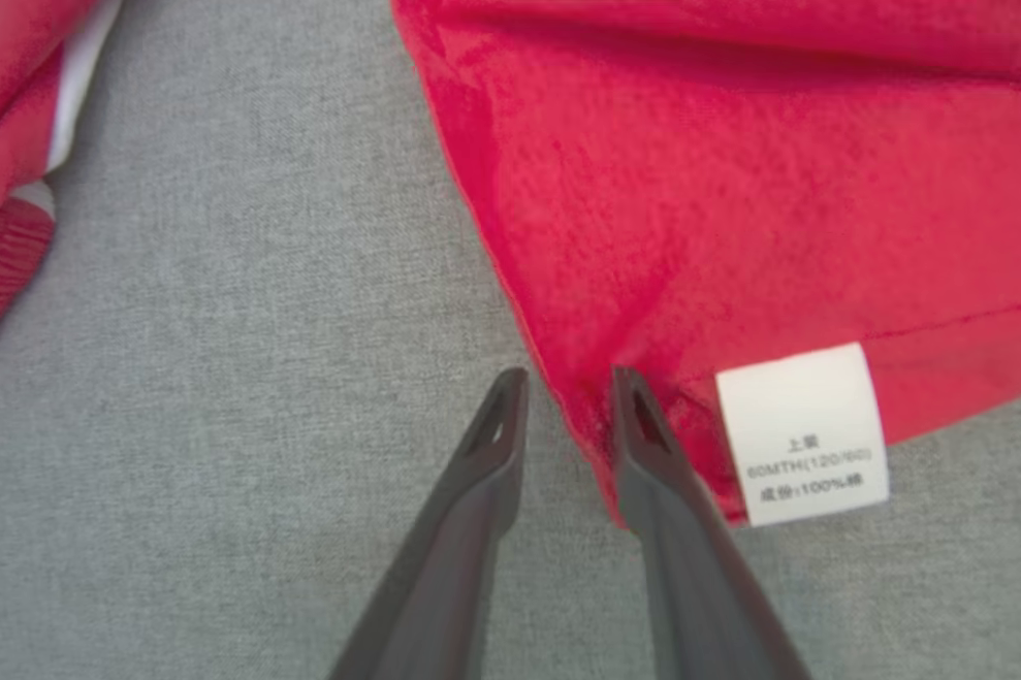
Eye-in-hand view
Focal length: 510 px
Q: Teleop here, how wide is the white care label at <801, 416> so I can set the jaws?
A: ~26mm
Q: Report the depth value at the white care label at <801, 416>.
A: ~92mm
Q: Depth estimate for the garment at <774, 179>, please.
A: ~104mm
